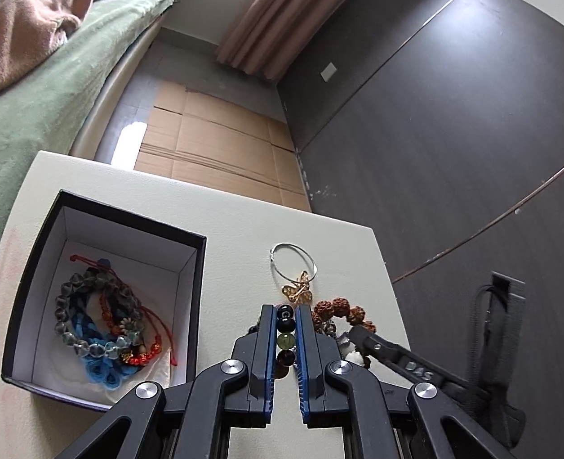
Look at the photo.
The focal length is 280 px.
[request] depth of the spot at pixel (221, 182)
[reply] 915 millimetres or so.
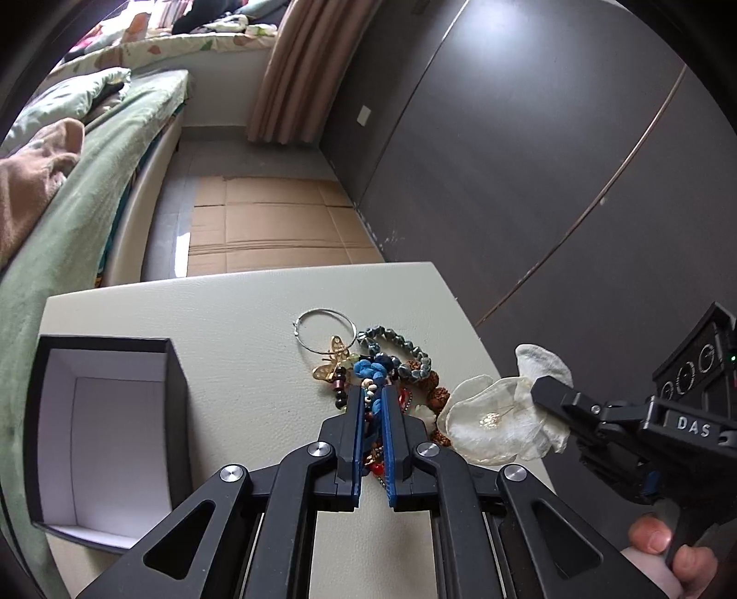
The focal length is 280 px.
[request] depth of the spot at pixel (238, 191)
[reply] 974 millimetres or so.
